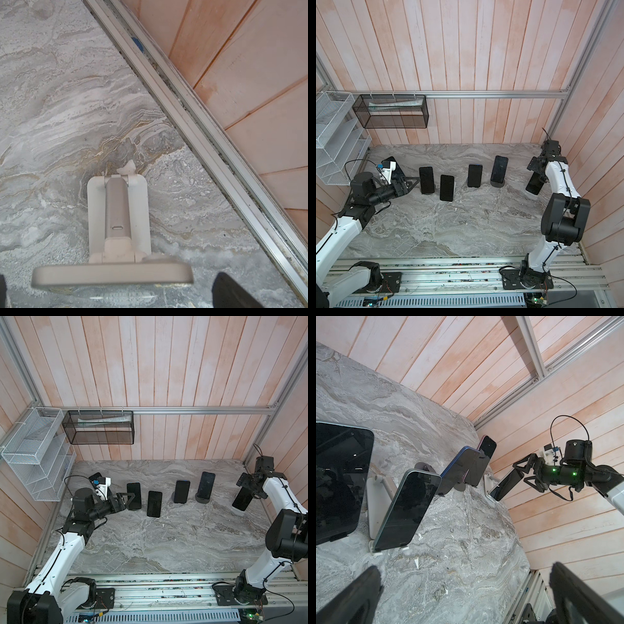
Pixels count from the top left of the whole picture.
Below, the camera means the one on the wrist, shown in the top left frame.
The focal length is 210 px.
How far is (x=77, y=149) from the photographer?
0.236 m

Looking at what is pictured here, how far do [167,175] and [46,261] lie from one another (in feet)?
0.527

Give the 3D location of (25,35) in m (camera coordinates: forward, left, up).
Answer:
(0.246, 0.160, 0.140)

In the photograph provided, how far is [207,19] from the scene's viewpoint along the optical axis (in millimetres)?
235

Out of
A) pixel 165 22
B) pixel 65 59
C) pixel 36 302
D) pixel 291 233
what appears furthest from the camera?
pixel 291 233

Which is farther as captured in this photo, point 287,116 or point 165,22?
point 165,22

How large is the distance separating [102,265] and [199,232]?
0.176 m

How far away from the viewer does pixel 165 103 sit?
0.879 feet

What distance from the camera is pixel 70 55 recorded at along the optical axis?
0.822 feet

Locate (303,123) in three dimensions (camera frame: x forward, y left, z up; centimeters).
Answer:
(22.2, -12.7, 2.4)

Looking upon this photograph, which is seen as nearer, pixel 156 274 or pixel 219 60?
pixel 156 274

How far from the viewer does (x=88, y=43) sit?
0.841 feet

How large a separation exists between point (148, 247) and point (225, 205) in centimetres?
9.4

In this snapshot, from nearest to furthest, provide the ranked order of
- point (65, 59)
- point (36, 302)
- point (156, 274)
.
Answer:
1. point (156, 274)
2. point (36, 302)
3. point (65, 59)

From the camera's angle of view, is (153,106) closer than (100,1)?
Yes

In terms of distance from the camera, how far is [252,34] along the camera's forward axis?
0.209 meters

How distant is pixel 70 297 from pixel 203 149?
0.717 feet

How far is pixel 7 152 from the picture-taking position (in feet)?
0.730

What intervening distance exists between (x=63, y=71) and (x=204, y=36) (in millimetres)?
162

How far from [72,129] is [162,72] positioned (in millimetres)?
157

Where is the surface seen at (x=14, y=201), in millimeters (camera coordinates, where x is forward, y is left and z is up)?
(216, 159, -50)

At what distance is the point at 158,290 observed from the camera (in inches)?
8.95

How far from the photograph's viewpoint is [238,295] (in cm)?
8.5
